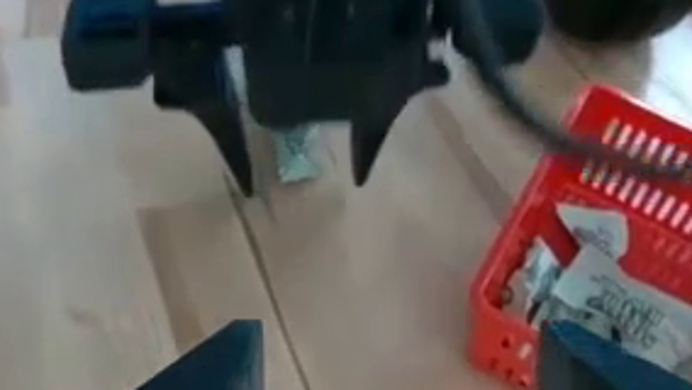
**Work out how far pixel [617, 123] is from pixel [354, 376]. I need it in m.**
0.175 meters

**How far away does pixel [583, 196] sit from the point where this was shot? I need it in m.**
0.402 meters

**Estimate the distance that separates pixel [651, 213] and pixel [583, 196]. I need it in m.**
0.034 meters

**Tell me how far into the scene pixel [374, 344] sits, measured from the camera. I need it in m.**
0.335 meters

**Along the viewing direction, how far away is pixel [651, 213]? I need it in m.**
0.397 meters

**Camera-to-pixel [198, 42] range? I need it in m.**
0.306 meters

**how far away is pixel [354, 376] from the camera in this shot
I need it in m.**
0.324 meters

**I want to know how far pixel [617, 123] is from the camera. I need it in m.**
0.380 meters

